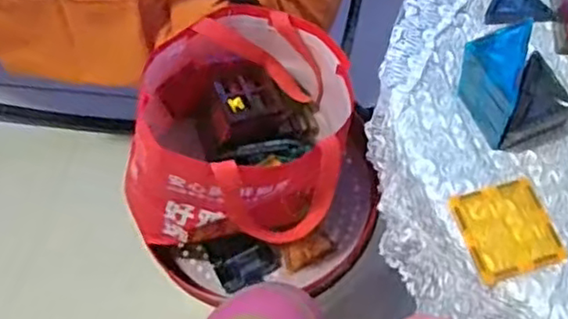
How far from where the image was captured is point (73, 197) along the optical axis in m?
1.33

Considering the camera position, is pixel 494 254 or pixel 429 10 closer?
pixel 494 254

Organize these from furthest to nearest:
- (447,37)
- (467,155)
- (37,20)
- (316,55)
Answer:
1. (37,20)
2. (316,55)
3. (447,37)
4. (467,155)

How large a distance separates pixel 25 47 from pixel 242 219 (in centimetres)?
49.0

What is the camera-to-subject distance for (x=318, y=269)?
0.86 metres

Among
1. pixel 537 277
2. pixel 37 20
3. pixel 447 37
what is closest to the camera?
pixel 537 277

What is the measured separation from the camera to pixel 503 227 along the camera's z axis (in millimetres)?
524

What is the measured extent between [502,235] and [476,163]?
7.3cm

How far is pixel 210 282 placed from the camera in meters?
0.87

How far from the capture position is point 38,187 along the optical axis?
140.7 cm

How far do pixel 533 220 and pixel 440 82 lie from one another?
0.523 ft

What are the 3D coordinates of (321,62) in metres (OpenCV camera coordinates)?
(0.055, -0.137, 0.860)

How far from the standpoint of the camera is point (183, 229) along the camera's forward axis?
773 mm

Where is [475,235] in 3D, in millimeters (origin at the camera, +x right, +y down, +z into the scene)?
(162, 64, 520)

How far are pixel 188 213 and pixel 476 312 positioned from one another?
1.154 ft

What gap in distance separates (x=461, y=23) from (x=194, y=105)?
0.42 m

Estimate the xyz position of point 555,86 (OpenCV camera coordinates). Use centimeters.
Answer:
(25.8, -6.9, 56.0)

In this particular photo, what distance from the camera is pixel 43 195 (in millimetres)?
1386

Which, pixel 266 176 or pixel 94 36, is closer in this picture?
pixel 266 176

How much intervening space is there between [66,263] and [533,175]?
0.98 meters

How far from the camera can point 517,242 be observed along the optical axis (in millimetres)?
515

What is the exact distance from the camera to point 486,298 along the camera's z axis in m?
0.53

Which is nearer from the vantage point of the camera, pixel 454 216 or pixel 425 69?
pixel 454 216
